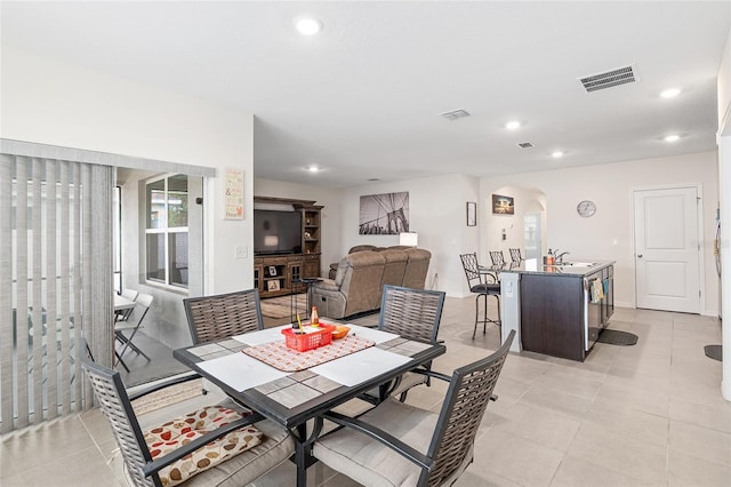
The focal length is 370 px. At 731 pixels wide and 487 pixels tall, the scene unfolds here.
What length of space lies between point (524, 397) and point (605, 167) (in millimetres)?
5317

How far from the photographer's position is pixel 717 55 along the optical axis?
267cm

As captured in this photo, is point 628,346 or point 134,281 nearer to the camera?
point 134,281

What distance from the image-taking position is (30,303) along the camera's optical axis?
2.56 m

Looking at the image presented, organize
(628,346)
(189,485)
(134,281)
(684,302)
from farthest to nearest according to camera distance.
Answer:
1. (684,302)
2. (628,346)
3. (134,281)
4. (189,485)

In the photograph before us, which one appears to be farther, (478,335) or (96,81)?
(478,335)

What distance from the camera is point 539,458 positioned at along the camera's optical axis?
2152 mm

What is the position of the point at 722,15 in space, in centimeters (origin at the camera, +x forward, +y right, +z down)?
(219, 214, -136)

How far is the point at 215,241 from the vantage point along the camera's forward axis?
139 inches

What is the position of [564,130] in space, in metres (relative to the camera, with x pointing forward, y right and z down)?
(4.48, 2.44, -1.38)

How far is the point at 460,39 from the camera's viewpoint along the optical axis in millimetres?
2430

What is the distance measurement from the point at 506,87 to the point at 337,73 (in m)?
1.49

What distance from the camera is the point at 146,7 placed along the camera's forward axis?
2072mm

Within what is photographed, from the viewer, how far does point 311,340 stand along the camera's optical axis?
6.10ft

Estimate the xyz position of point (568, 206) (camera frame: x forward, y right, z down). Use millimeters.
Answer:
(6945, 3851, -705)

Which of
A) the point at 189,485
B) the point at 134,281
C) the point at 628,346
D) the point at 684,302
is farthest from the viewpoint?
the point at 684,302

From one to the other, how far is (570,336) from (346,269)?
9.33 ft

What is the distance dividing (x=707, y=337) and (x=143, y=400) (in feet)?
20.3

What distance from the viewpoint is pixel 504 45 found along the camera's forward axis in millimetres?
2502

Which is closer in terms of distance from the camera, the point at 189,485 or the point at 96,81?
the point at 189,485

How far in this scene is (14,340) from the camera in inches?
98.0

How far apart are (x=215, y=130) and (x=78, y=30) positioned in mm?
1307

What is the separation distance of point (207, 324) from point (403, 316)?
1261 millimetres
